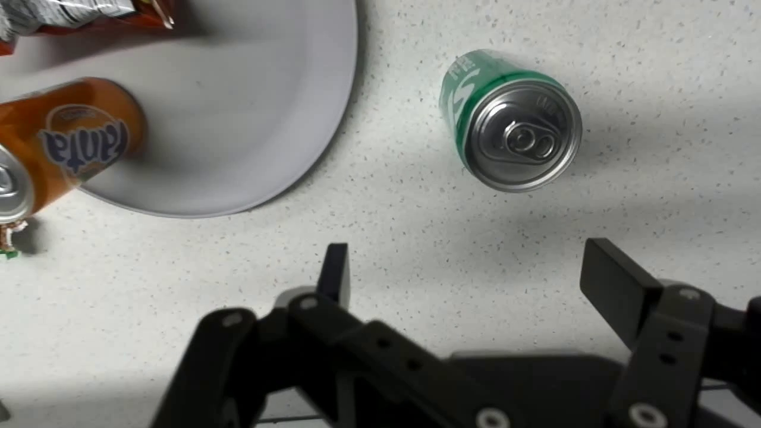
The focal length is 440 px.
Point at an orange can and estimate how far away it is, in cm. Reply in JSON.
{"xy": [72, 125], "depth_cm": 24.3}
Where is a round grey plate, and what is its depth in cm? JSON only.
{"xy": [239, 82], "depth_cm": 29.1}
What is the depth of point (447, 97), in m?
0.25
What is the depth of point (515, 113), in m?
0.19
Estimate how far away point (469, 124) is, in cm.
19.5
